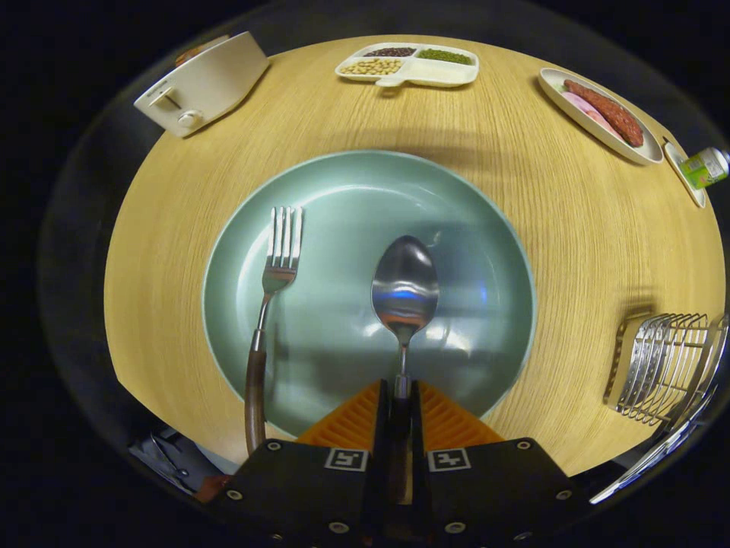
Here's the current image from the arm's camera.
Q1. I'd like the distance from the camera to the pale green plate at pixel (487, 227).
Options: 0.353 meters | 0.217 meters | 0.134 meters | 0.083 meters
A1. 0.134 meters

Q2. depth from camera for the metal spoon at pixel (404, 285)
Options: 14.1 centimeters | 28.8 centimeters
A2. 14.1 centimeters

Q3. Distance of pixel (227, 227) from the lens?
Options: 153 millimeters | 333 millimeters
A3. 153 millimeters

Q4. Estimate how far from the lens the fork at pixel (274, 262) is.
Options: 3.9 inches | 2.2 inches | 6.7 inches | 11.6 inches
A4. 6.7 inches

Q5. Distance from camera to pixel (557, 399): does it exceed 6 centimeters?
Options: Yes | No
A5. Yes

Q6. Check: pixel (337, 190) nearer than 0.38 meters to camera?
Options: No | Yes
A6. Yes

